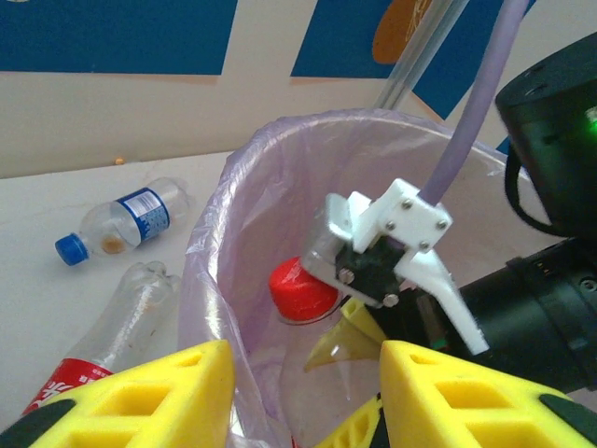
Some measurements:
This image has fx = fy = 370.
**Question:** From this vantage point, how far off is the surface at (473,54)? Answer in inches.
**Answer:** The camera is 25.4 in from the surface at (473,54).

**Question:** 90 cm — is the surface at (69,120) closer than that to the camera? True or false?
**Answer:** True

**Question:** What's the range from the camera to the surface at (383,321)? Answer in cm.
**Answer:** Somewhere near 19.4 cm.

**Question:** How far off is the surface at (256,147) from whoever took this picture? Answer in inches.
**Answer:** It's about 6.4 in away.

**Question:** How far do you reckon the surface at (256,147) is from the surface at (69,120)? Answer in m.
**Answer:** Close to 0.405 m.

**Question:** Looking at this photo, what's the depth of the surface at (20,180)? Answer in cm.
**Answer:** Around 45.1 cm.

